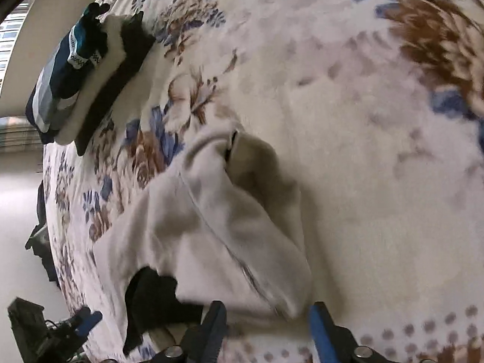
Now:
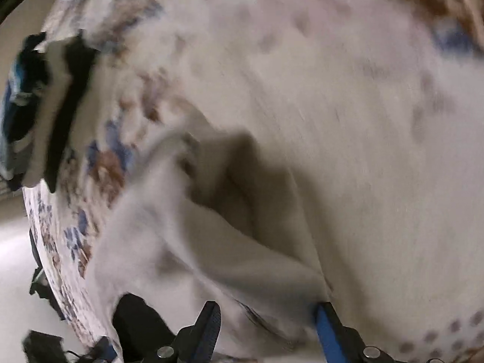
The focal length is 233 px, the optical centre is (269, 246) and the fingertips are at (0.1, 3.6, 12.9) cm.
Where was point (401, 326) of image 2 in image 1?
[363, 320]
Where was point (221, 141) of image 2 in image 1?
[255, 145]
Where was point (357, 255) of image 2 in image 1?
[336, 256]
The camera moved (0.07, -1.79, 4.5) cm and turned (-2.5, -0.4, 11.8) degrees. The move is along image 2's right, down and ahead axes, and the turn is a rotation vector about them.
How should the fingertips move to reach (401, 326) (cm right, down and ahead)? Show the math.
In image 1: (363, 320)
Lens distortion: too large to triangulate
Estimated depth ≈ 13.6 cm
Right of the camera ≈ 9.1 cm
Down from the camera ≈ 5.6 cm
Offset = (right, down, depth) − fingertips = (9.1, 5.6, 13.6) − (0.1, 3.6, 12.9) = (9.0, 2.0, 0.7) cm
Is that point where the fingertips would close? no
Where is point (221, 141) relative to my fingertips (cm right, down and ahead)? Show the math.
In image 1: (255, 145)
Lens distortion: too large to triangulate
Estimated depth ≈ 13.6 cm
Right of the camera ≈ -3.1 cm
Down from the camera ≈ -6.7 cm
Offset = (right, down, depth) − fingertips = (-3.1, -6.7, 13.6) − (0.1, 3.6, 12.9) = (-3.2, -10.3, 0.7) cm
Is that point where the fingertips would close? no
